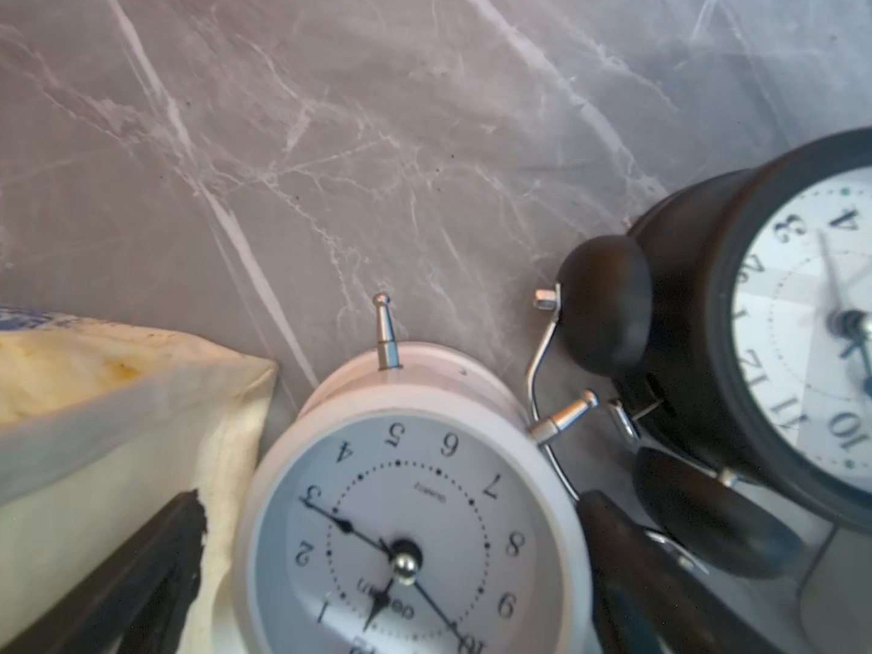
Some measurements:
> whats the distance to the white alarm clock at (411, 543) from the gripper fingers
Something like 7 millimetres.
